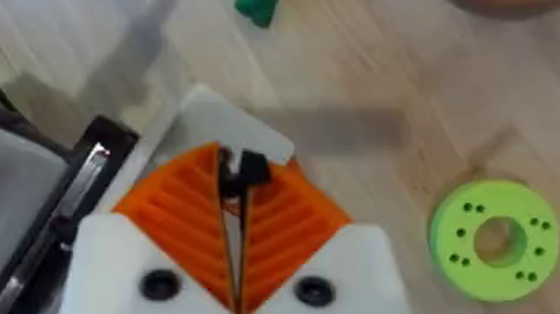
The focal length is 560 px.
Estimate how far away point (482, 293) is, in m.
0.399
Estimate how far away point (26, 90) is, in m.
0.415
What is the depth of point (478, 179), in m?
0.414
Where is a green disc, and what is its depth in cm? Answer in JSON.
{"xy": [499, 279], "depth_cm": 39.8}
